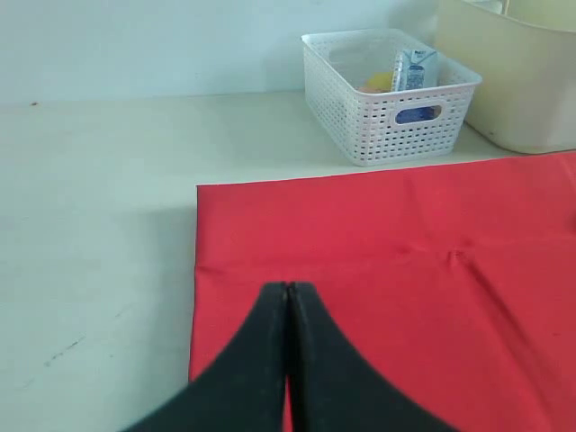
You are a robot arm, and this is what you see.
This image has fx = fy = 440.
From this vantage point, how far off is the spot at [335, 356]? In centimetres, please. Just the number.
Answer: 8.0
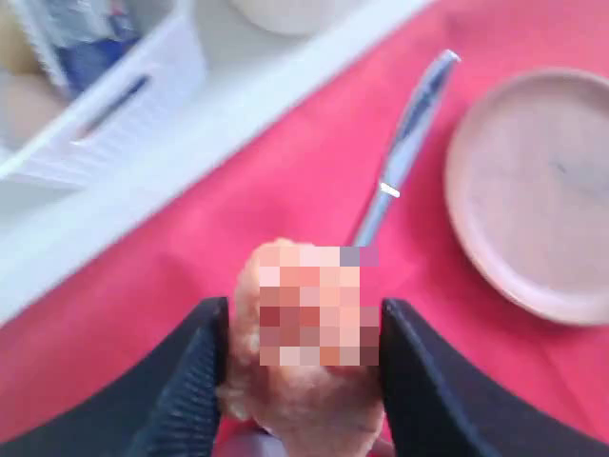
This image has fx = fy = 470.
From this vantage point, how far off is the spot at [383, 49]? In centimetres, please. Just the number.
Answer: 30.1
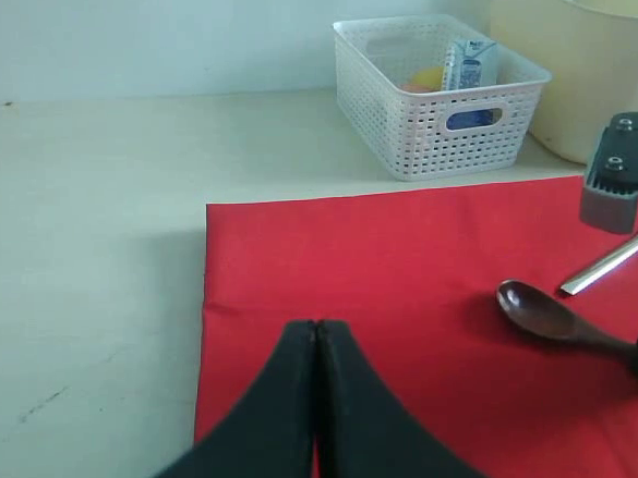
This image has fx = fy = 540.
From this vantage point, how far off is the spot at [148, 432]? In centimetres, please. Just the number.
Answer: 29.3
